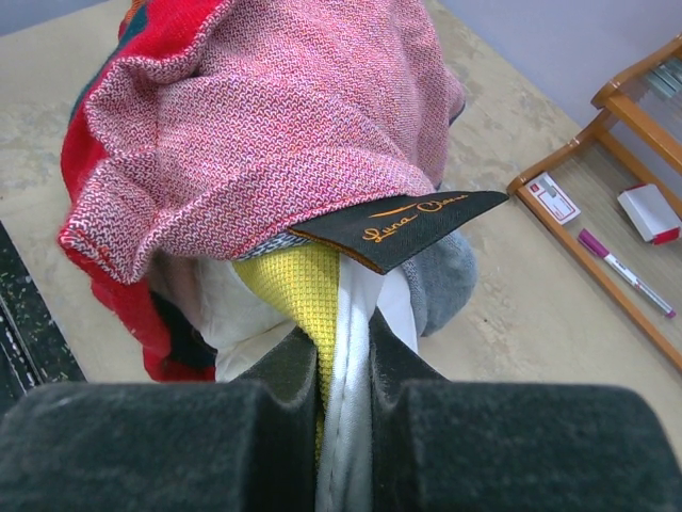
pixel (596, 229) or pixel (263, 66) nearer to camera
Pixel (263, 66)
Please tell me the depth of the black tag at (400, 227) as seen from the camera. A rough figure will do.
~96 millimetres
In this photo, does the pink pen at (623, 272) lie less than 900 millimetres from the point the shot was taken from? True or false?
True
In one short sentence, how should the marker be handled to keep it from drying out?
Keep its cap firmly closed whenever it is not in use.
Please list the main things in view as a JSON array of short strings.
["bundle of fabric", "black label with orange lettering", "marker", "small red and white box", "red and white card or packet", "wooden rack", "black gripper fingers"]
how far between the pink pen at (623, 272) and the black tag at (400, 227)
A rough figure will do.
~521 millimetres
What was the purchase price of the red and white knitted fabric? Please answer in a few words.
The photo cannot tell.
